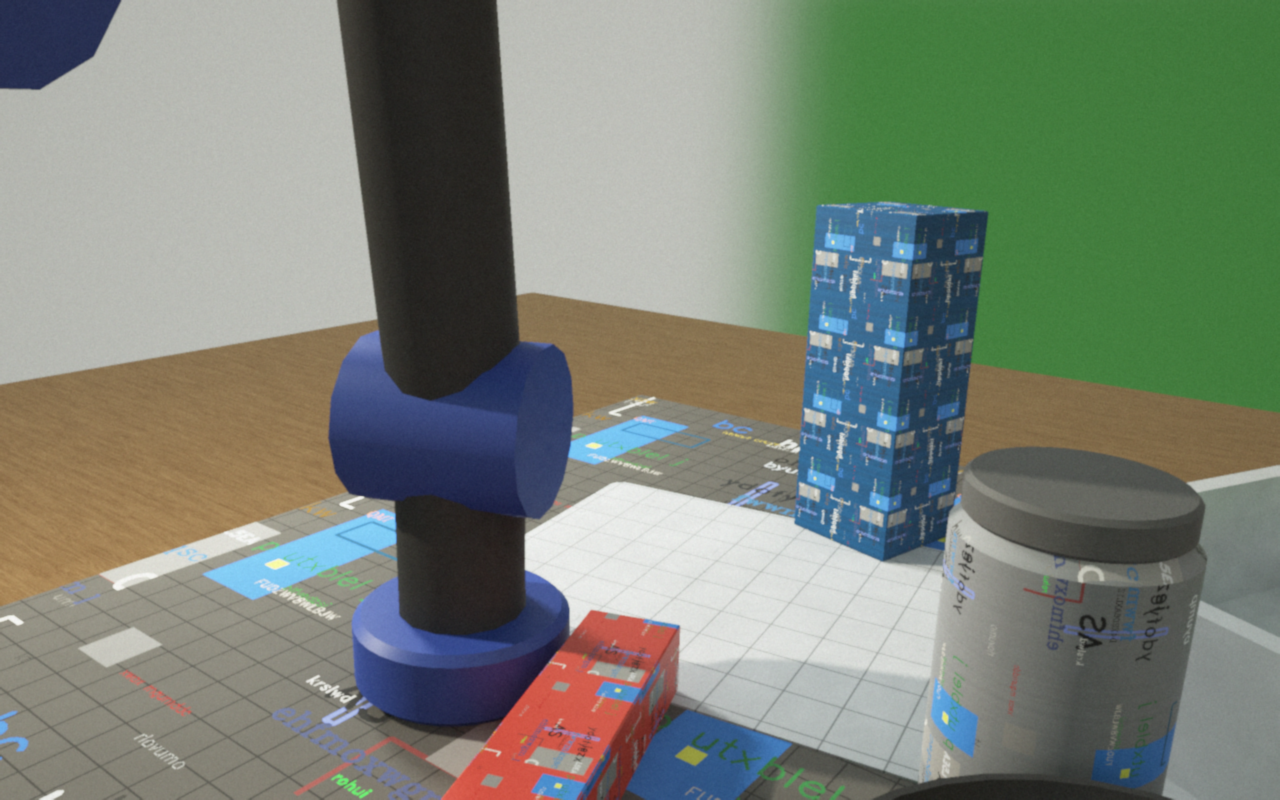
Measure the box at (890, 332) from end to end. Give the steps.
Physical size ≈ 21.4 cm
Opposite edges: (869, 556), (903, 203)
Size in pixels = √((903 − 869)² + (556 − 203)²) = 355 px
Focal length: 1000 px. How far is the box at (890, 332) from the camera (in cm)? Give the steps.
Depth = focal length × physical size / size in pixels = 1000 × 21.4 / 355 = 60.3 cm
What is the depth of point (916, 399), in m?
0.597
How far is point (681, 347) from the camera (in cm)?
523.2
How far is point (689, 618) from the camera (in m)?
0.539
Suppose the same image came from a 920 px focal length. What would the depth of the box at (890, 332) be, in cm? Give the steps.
Depth = focal length × physical size / size in pixels = 920 × 21.4 / 355 = 55.5 cm
